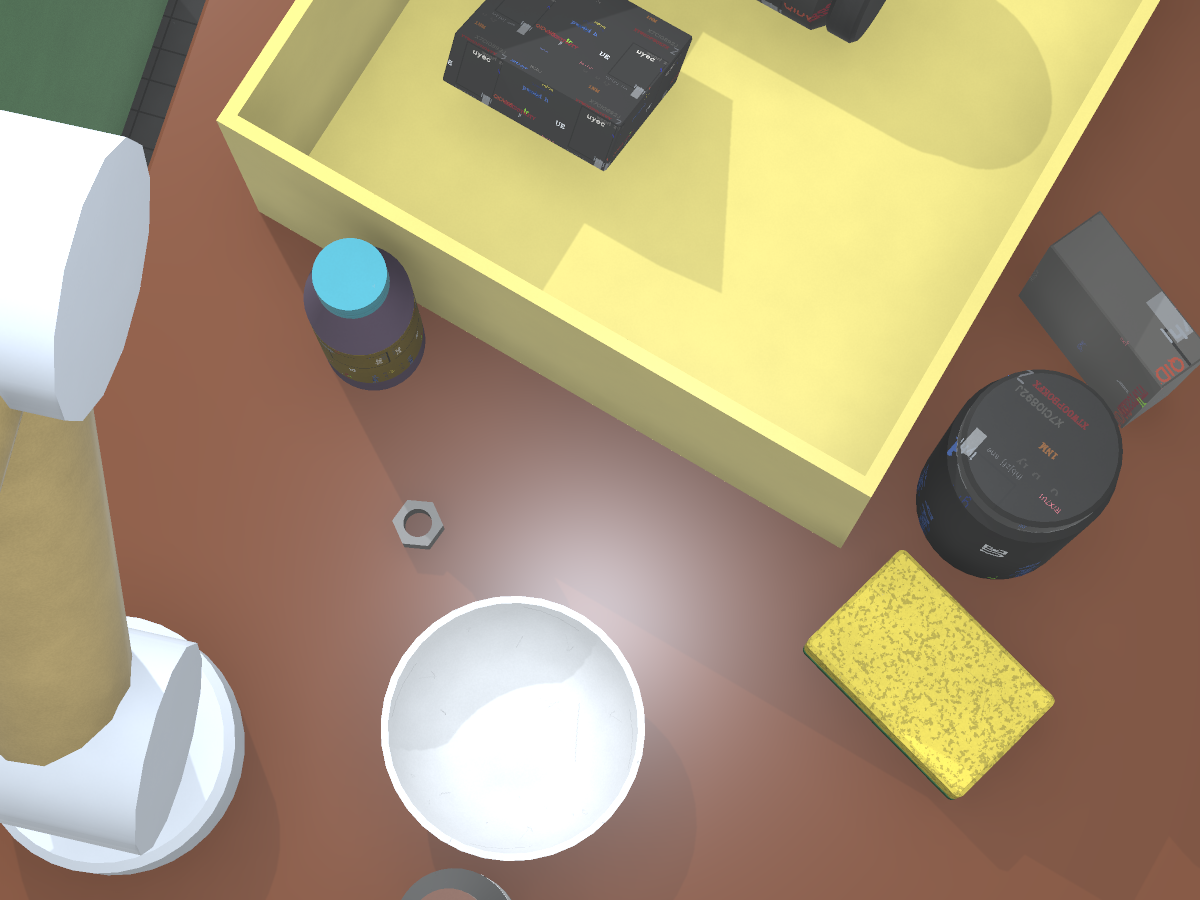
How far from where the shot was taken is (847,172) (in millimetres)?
1066

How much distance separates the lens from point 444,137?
1070 millimetres

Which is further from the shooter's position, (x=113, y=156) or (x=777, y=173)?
(x=777, y=173)

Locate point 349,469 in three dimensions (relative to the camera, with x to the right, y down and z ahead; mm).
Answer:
(-110, 9, 1042)

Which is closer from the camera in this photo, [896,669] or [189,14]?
[896,669]

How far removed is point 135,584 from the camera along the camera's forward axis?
103.2 centimetres

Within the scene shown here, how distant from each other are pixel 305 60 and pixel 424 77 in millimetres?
95

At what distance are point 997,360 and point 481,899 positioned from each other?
13.22 inches

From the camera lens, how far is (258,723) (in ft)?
3.344

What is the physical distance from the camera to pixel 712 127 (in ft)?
3.513

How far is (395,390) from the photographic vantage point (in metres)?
1.049

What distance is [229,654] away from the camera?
102.5 cm

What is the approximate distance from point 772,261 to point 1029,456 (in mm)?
187

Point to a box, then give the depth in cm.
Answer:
(1111, 319), 97.4 cm

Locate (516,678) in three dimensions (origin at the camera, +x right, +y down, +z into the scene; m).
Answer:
(-0.036, 0.098, 1.019)

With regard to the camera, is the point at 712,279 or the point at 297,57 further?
the point at 712,279

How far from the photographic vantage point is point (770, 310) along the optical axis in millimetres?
1053

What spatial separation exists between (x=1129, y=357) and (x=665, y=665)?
0.771 feet

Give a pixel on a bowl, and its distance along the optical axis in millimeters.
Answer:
(512,728), 1014 millimeters
